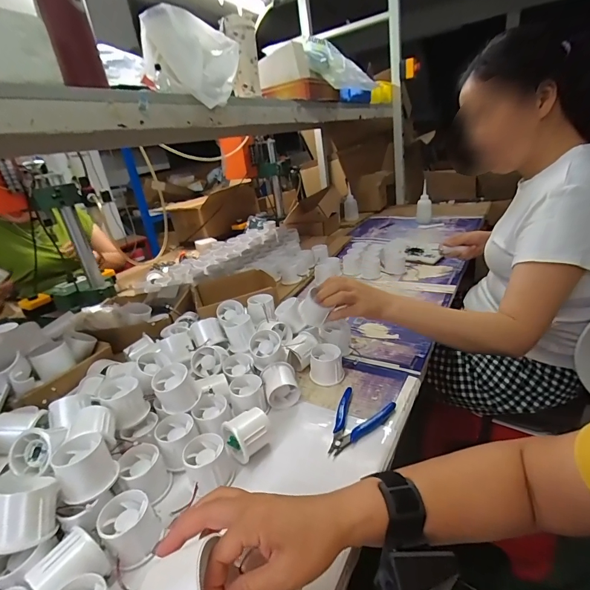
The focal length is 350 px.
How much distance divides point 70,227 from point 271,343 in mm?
818

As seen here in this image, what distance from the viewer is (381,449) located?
454mm

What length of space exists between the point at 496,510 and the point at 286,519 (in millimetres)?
195

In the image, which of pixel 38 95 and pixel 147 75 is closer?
pixel 38 95

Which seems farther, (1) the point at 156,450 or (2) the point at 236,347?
(2) the point at 236,347

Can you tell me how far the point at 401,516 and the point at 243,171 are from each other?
1.51m

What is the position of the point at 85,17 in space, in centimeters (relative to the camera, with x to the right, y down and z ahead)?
(-31.2, -41.4, 52.0)

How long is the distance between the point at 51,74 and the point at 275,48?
30.60 inches

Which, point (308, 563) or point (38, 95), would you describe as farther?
point (38, 95)

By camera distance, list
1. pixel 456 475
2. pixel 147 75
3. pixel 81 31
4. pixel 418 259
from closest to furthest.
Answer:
pixel 456 475 < pixel 81 31 < pixel 147 75 < pixel 418 259

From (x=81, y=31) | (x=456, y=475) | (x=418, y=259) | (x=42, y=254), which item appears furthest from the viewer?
(x=42, y=254)

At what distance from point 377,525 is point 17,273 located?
1.60 meters

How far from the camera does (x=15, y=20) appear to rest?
447 mm

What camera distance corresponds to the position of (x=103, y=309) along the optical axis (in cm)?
83.9

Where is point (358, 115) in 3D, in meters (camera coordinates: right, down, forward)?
(0.257, -0.721, 1.404)

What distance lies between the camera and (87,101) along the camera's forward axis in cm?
52.7

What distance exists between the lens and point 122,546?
352 mm

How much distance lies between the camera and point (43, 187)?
3.268 feet

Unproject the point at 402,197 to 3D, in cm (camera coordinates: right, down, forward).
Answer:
(60.0, -54.0, 194.1)

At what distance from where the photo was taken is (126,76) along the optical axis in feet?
2.34

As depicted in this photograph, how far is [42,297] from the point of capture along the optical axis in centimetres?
110.1

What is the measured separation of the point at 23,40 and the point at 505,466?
75.5cm

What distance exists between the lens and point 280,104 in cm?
93.8
